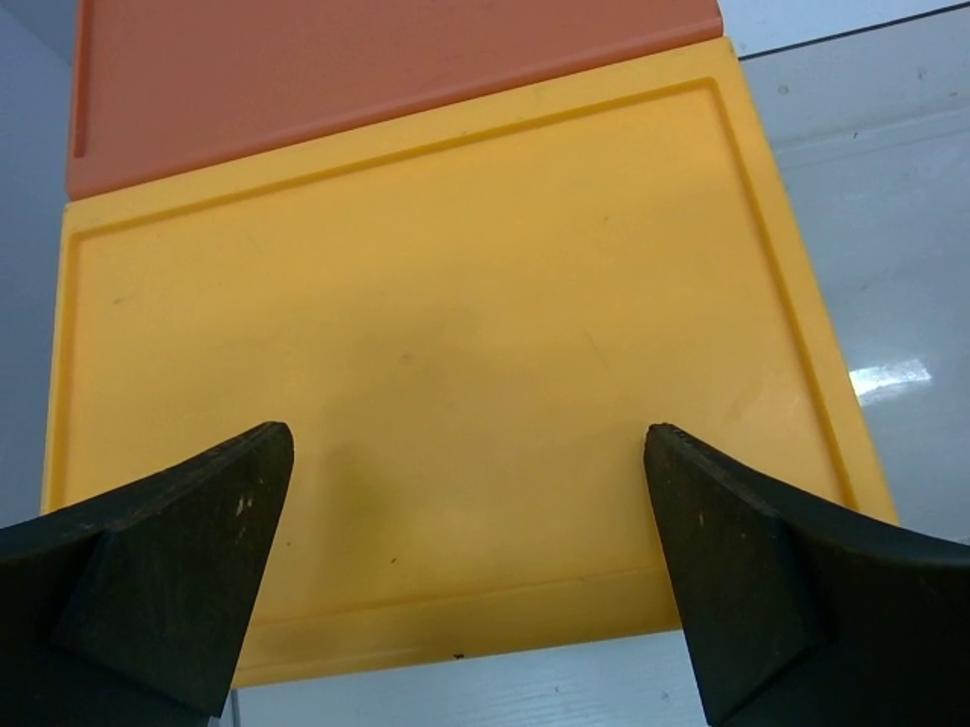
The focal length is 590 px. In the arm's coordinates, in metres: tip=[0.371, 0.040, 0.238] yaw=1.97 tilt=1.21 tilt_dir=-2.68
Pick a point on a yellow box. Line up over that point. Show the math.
Yellow box: pixel (473, 291)
Where the gripper would land: (477, 447)
Error right in the picture ≈ 0.000 m
Error up in the picture ≈ 0.046 m
Picture right, in the arm's axes = (cos(yaw), sin(yaw)) = (cos(1.97), sin(1.97)) = (-0.389, 0.921)
Picture up, in the arm's axes = (-sin(yaw), cos(yaw)) = (-0.921, -0.389)
Move = error right × picture right + error up × picture up = 0.000 × (-0.389, 0.921) + 0.046 × (-0.921, -0.389) = (-0.042, -0.018) m
New position = tip + move = (0.371, 0.040) + (-0.042, -0.018) = (0.329, 0.022) m
Length of the move = √((-0.042)² + (-0.018)²) = 0.046 m
Lined up to begin with (within 0.02 m)? 0.046 ≥ 0.02, so no
